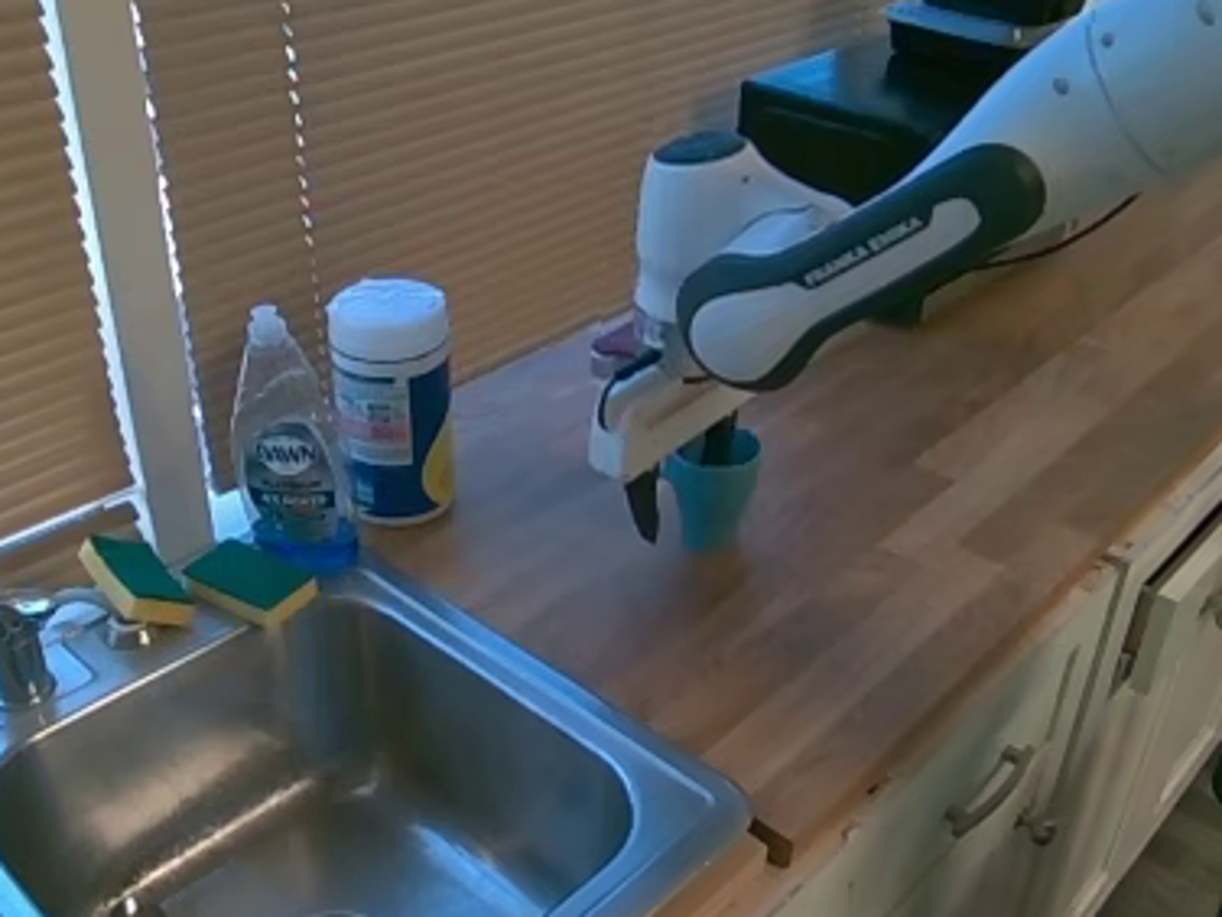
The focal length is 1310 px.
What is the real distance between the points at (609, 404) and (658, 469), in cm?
10.2
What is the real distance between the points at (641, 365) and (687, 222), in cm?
12.2
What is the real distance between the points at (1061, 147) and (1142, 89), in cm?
5.1
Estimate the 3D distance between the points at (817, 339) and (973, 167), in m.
0.146
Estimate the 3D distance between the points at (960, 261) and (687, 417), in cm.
31.8
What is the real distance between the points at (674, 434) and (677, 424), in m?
0.009
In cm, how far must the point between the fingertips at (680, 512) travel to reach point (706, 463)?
4.9
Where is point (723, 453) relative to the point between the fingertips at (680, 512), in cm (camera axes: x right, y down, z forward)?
3.5, -5.2, -1.1
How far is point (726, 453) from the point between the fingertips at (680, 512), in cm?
6.5
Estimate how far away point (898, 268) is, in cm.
79.9
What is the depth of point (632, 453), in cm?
102.6
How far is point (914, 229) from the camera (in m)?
0.782
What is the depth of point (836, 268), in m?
0.814
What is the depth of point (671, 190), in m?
0.938
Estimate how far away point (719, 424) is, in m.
1.125
